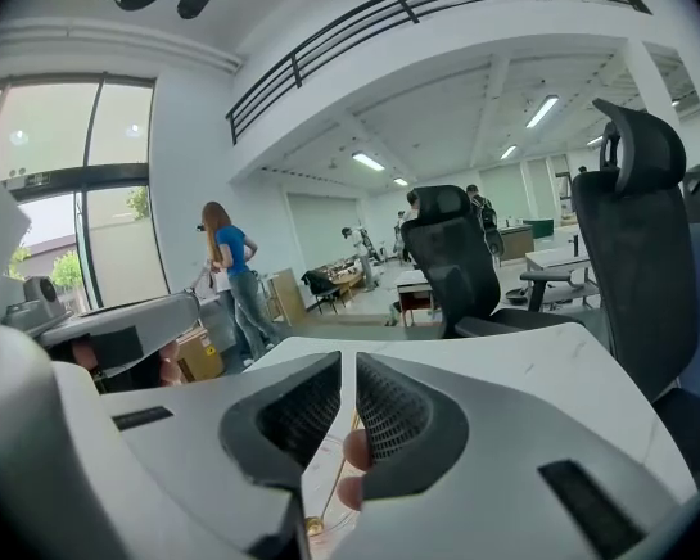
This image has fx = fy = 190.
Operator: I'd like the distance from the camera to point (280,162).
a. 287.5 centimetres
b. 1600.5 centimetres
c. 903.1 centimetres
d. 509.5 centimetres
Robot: a
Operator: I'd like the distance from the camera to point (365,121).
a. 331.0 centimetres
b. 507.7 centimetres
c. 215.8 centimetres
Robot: c
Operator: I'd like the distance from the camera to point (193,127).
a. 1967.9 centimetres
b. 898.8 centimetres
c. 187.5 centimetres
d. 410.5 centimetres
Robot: c
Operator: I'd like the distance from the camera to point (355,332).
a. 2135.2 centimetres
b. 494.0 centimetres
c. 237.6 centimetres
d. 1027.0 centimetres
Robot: c
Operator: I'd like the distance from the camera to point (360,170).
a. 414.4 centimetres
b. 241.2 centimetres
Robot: a
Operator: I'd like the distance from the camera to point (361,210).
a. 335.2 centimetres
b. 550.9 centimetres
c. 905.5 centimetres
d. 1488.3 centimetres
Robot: b
